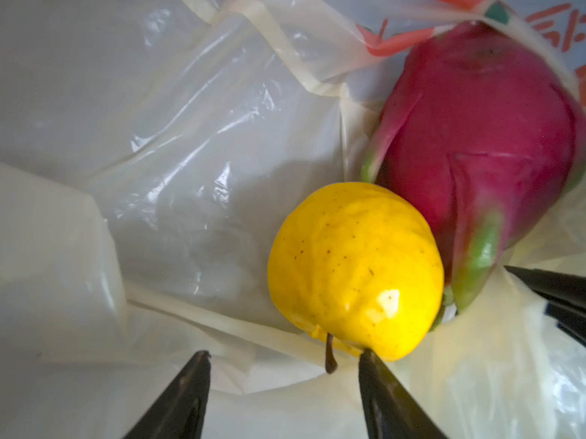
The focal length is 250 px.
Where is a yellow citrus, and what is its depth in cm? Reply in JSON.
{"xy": [356, 270], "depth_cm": 9.4}
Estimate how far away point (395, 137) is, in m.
0.124
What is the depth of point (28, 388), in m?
0.114
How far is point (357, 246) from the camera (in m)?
0.096
